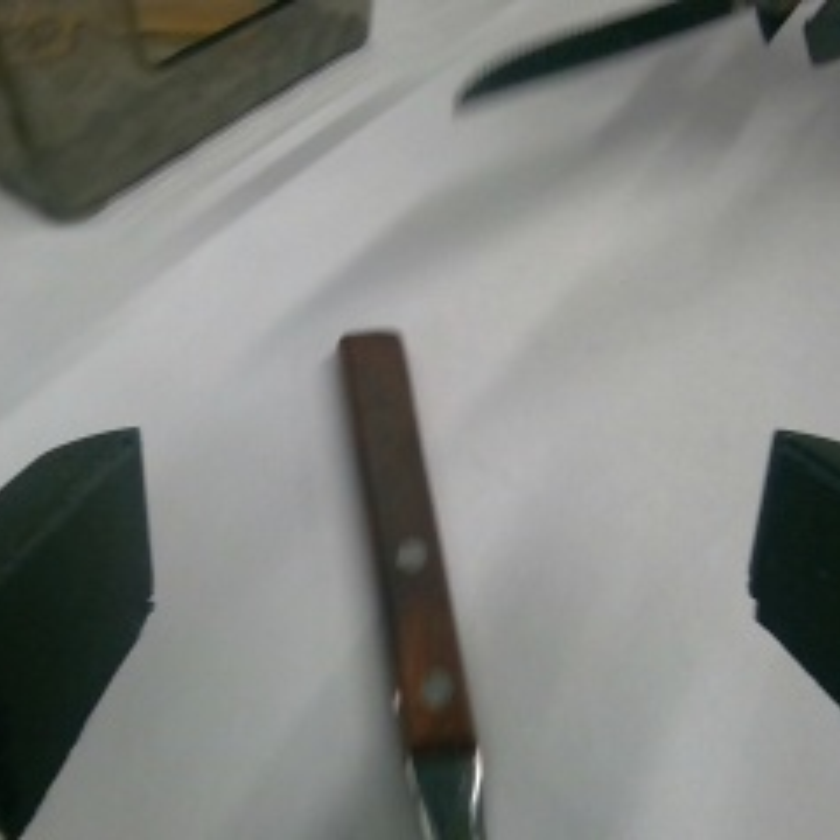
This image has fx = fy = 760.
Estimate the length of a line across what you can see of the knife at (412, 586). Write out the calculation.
Actual size ≈ 1.2 cm
Edges: (383, 592), (445, 581)
Apparent size = √((445 - 383)² + (592 - 581)²) = 63 px
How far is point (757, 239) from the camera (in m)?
0.238
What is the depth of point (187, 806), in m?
0.128
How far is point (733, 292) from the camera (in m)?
0.222
